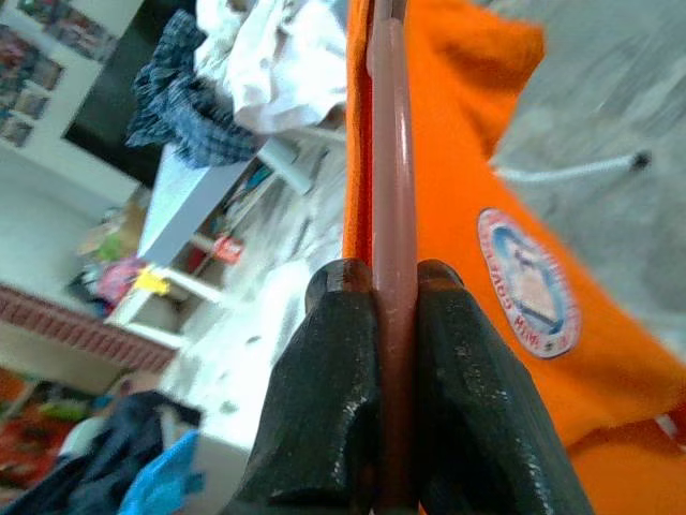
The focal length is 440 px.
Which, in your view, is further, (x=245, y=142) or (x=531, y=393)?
(x=245, y=142)

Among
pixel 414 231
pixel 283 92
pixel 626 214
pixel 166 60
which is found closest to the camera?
pixel 414 231

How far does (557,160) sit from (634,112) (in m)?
0.172

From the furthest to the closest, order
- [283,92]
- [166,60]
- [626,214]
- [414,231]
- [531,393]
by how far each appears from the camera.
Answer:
[626,214]
[166,60]
[283,92]
[414,231]
[531,393]

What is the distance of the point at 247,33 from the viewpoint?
0.562 meters

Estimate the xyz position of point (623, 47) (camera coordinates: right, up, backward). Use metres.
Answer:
(0.665, 0.485, -1.027)

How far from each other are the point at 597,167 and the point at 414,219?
952 millimetres

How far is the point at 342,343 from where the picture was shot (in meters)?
0.063

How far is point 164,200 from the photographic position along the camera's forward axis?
70.7cm

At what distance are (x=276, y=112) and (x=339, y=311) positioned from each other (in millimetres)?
521

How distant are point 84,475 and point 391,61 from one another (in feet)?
2.685

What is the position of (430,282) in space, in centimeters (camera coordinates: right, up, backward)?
(1.6, -0.5, -7.8)

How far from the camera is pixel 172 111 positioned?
1.905ft

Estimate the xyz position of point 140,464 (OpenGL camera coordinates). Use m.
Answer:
(-0.284, -0.298, -0.614)

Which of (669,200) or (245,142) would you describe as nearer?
(245,142)

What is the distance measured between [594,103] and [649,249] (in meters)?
0.405

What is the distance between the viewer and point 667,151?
0.846 metres

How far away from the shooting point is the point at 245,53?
55.2 cm

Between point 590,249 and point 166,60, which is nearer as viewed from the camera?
point 166,60

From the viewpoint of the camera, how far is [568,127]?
1.040 meters

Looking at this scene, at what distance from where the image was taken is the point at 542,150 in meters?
1.064

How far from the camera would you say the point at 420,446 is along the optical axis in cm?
6.5

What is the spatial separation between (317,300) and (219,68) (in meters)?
0.635
